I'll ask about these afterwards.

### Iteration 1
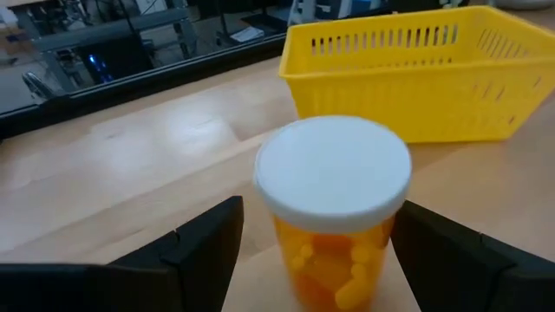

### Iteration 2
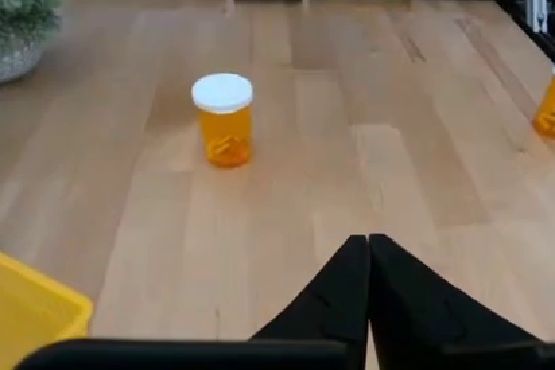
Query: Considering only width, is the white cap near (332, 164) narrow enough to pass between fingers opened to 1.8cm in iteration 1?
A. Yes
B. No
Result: B
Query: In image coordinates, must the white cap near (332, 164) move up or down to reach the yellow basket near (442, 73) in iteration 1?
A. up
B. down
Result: A
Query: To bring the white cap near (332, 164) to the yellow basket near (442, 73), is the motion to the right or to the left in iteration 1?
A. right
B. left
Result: A
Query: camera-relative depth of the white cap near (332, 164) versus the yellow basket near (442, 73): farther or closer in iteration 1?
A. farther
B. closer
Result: B
